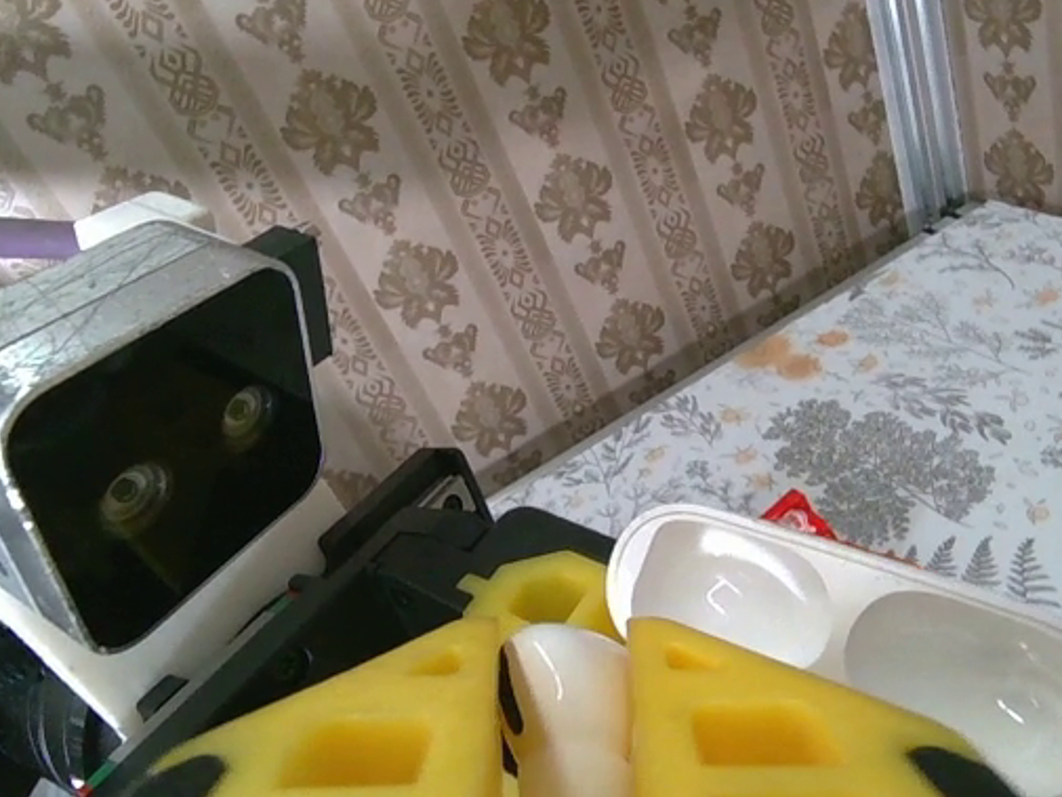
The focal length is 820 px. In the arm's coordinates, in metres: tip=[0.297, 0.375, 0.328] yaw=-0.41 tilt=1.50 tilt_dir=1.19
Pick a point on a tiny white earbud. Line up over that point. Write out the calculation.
Tiny white earbud: at (562, 676)
Going straight down, the gripper lands at: (563, 663)
Offset right in the picture ≈ 0.002 m
Offset up in the picture ≈ -0.007 m
Picture right, in the arm's axes = (cos(yaw), sin(yaw)) = (cos(-0.41), sin(-0.41)) = (0.917, -0.399)
Picture up, in the arm's axes = (-sin(yaw), cos(yaw)) = (0.399, 0.917)
Move = offset right · picture right + offset up · picture up = 0.002 · (0.917, -0.399) + (-0.007) · (0.399, 0.917) = (-0.001, -0.007) m
Goal = tip + move = (0.297, 0.375) + (-0.001, -0.007) = (0.296, 0.368) m
Length of the move = √((-0.001)² + (-0.007)²) = 0.007 m
Lined up to begin with (within 0.02 m)? 0.007 < 0.02, so yes
